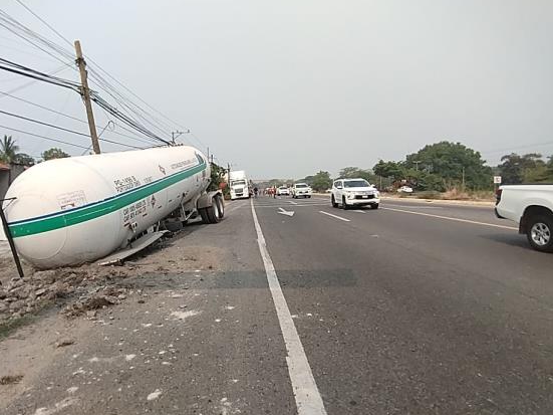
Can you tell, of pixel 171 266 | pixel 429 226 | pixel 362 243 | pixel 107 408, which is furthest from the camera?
pixel 429 226

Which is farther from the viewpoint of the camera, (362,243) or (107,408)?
(362,243)

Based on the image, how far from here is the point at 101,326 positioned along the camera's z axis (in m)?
5.41

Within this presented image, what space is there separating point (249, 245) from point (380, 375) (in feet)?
27.2

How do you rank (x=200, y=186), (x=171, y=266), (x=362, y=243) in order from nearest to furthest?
(x=171, y=266), (x=362, y=243), (x=200, y=186)

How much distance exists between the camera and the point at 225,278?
311 inches

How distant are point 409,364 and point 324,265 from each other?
4698 millimetres

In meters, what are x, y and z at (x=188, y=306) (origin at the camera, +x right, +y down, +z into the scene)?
(-1.21, 1.36, 6.13)

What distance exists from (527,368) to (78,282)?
6.71 m

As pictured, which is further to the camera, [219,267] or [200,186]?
[200,186]

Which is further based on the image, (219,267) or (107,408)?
(219,267)

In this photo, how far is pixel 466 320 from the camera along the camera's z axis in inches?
214

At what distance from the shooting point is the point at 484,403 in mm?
3497

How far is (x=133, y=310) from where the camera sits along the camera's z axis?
6.02 m

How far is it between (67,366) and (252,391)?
187 cm

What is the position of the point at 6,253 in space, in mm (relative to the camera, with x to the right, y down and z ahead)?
(-9528, 1636, 15297)

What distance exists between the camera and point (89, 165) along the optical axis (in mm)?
9601

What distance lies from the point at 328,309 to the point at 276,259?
3.88 metres

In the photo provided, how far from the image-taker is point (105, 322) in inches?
219

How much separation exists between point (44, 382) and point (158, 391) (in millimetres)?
1090

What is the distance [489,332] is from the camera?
5.04 m

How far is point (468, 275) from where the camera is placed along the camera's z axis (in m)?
7.71

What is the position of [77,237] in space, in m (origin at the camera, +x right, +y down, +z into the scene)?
(-3.92, 0.60, 8.68)
